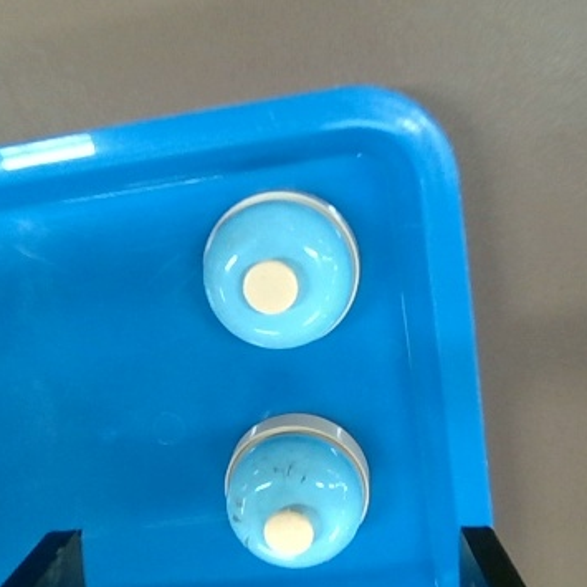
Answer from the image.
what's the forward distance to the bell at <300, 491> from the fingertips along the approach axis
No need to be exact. 3 inches
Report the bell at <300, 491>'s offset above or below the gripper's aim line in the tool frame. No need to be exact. down 1 inch
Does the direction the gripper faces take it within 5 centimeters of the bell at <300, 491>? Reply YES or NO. YES
